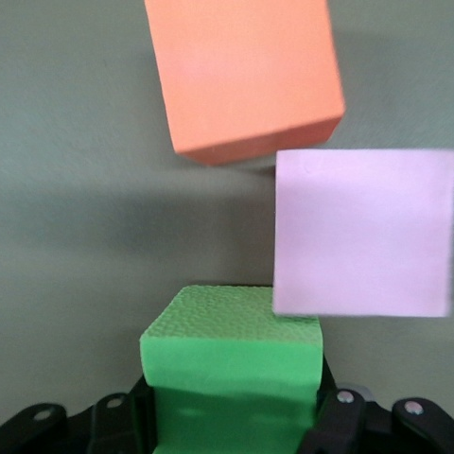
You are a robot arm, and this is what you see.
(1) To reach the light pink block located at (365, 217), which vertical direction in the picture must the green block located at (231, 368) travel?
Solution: up
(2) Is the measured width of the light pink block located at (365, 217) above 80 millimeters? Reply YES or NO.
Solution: NO
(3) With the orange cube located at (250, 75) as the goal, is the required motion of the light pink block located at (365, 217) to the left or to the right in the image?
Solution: left
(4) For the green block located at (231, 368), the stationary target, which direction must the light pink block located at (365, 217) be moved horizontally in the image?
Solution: left
